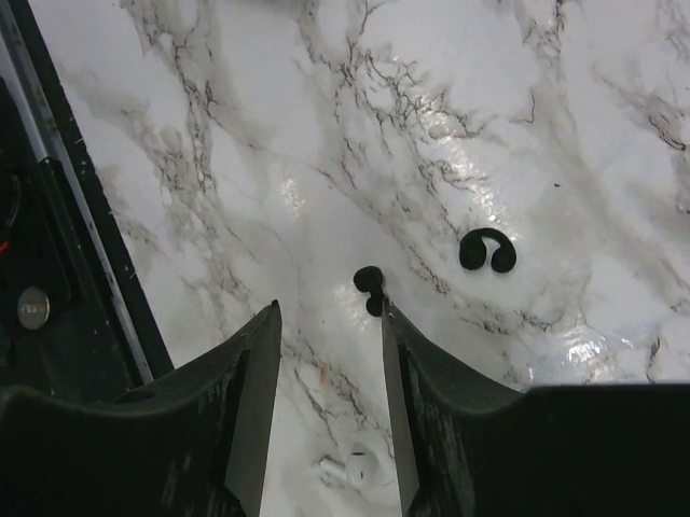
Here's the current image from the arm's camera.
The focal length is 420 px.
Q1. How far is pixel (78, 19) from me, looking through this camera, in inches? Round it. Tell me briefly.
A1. Along the camera's viewing axis, pixel (78, 19) is 12 inches out.

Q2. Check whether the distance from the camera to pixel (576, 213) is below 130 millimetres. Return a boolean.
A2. False

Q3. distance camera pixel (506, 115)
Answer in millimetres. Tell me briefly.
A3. From the viewpoint of this photo, pixel (506, 115) is 214 millimetres away.

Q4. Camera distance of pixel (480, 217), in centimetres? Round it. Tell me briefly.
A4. From the lens, pixel (480, 217) is about 22 centimetres away.

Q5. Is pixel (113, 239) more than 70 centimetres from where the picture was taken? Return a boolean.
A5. False

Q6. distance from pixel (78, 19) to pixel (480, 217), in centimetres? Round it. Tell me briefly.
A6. From pixel (78, 19) to pixel (480, 217) it is 32 centimetres.

